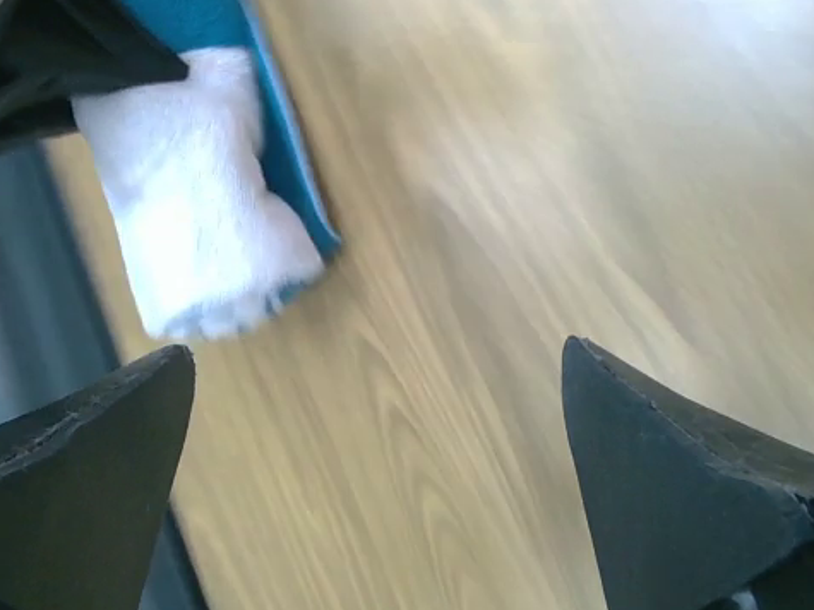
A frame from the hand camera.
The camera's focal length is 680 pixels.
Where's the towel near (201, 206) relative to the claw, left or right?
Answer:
Left for the towel near (201, 206).
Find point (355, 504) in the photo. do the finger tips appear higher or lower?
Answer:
The finger tips are higher in the photo.
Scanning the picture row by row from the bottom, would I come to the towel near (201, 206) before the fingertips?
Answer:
No.
